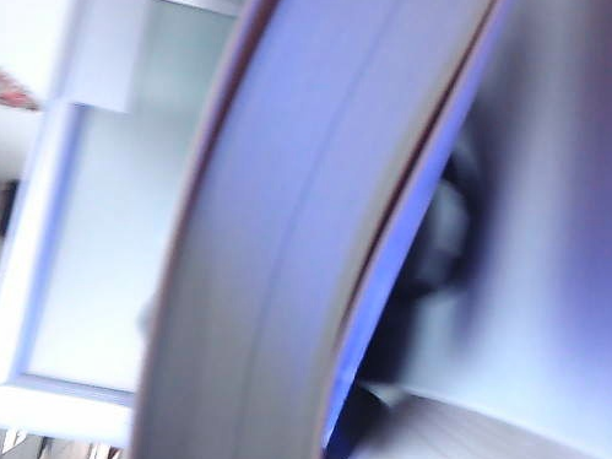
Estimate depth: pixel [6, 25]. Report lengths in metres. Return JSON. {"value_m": 1.229}
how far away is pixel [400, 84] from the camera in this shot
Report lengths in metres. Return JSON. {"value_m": 0.071}
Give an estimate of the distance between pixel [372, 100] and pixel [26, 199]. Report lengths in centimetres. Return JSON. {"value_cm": 71.5}
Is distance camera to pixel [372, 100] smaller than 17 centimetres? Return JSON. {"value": true}
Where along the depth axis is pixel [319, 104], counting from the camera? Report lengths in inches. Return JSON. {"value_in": 2.8}
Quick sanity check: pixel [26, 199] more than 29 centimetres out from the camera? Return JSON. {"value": true}
